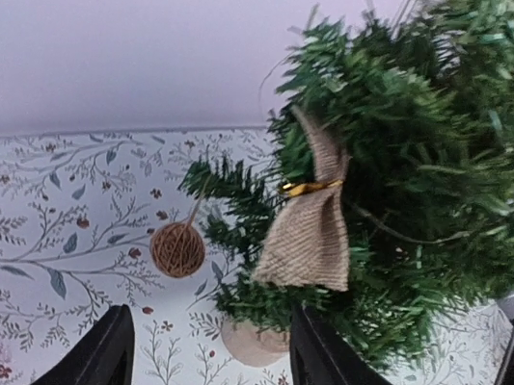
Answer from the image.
If the brown sack-cloth bow were mistakenly moved to exactly where the twine ball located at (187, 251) is, would it shift to the right or left?

Left

First claim: the twine ball is not nearer the camera than the brown sack-cloth bow. Second claim: the brown sack-cloth bow is not nearer the camera than the twine ball. Which is accurate, the first claim or the second claim?

The first claim

Suppose a straight sweep across the picture passes the brown sack-cloth bow and then the twine ball. Does it end on the left or right side?

Left

